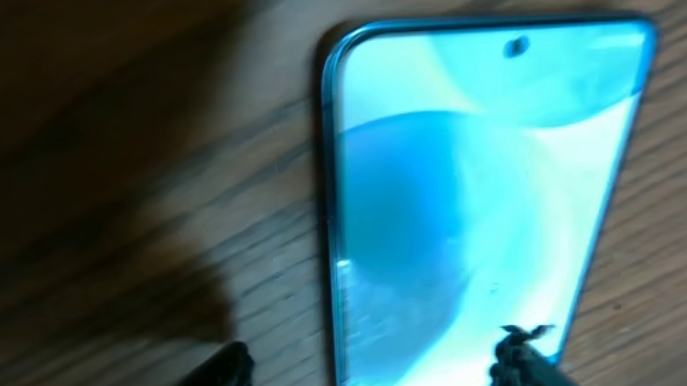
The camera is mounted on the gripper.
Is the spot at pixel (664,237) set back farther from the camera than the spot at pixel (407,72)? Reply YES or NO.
YES
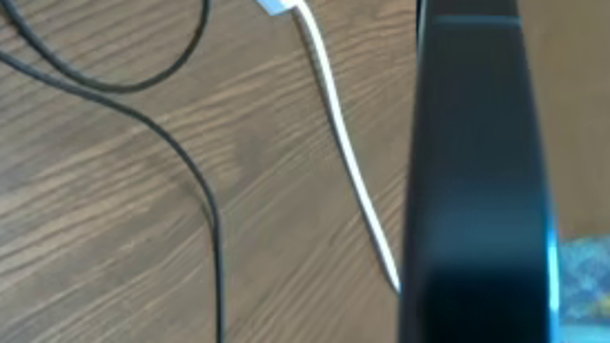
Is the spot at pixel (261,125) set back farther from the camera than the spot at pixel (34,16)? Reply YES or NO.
YES
